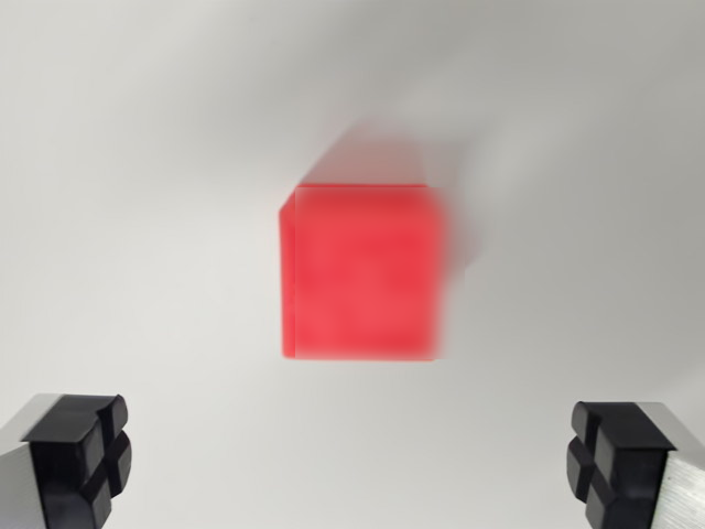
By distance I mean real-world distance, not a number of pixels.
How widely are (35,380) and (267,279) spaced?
11.7 cm

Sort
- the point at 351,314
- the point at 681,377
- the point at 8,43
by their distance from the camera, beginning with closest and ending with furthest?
the point at 351,314 → the point at 8,43 → the point at 681,377

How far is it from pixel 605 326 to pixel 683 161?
75 millimetres

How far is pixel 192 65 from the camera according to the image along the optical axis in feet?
0.703

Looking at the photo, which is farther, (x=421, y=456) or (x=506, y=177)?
(x=421, y=456)

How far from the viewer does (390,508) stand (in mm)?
274

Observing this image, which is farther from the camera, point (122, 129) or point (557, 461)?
point (557, 461)

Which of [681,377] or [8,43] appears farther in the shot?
[681,377]

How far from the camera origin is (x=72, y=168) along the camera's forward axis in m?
0.226

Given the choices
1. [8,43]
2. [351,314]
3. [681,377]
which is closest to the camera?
[351,314]

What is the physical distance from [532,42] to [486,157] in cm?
4.5

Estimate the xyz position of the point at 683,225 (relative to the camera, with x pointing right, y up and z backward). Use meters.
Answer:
(0.133, 0.017, -0.232)

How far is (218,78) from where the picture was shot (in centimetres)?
21.6

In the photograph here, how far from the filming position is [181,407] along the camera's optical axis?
0.258 m

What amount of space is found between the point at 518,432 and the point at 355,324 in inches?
4.61

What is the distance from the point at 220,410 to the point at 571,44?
0.213 m

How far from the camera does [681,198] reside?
0.229m

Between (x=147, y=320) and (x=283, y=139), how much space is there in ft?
0.328

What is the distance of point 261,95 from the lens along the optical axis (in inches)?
8.56

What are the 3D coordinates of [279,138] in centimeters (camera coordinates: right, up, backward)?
(-3.3, 5.1, -22.2)

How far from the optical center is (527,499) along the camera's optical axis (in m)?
0.272

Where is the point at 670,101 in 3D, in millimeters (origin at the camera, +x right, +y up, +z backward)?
(119, 63, -217)

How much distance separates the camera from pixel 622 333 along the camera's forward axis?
9.70 inches
